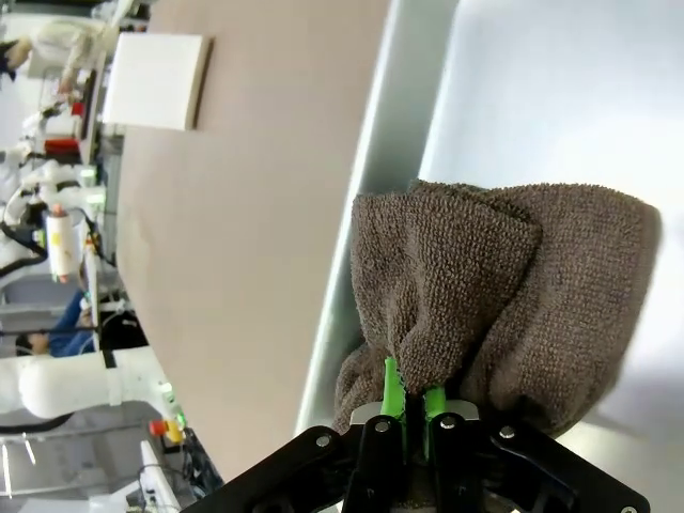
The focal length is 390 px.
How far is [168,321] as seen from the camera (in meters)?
0.47

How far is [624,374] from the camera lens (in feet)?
0.33

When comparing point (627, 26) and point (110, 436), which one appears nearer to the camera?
point (627, 26)

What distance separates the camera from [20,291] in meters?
3.66

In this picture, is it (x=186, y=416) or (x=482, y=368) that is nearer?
(x=482, y=368)

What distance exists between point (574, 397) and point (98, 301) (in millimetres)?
2298

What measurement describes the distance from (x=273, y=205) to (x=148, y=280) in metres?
0.38

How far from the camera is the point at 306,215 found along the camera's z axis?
0.747 feet

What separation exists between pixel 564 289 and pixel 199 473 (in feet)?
2.90

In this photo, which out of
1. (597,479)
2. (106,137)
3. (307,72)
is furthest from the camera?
(106,137)

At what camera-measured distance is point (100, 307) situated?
6.322 ft

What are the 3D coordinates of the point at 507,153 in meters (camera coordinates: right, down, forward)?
(0.064, -0.043, 0.133)

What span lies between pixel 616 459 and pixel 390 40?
0.18 meters

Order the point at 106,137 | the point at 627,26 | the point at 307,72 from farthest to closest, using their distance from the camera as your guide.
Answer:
the point at 106,137
the point at 307,72
the point at 627,26

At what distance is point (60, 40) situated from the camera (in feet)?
4.13

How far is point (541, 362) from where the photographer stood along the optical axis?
0.10 metres

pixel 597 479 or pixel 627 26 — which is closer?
pixel 597 479

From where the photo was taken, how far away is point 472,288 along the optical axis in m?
0.11

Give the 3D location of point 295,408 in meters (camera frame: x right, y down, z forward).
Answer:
(-0.027, 0.093, 0.247)

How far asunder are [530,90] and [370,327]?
109 mm

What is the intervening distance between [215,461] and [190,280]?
20.0 centimetres

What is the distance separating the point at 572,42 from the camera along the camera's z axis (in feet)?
0.35

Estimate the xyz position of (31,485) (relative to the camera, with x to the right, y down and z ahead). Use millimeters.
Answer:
(-2562, 1828, 2156)
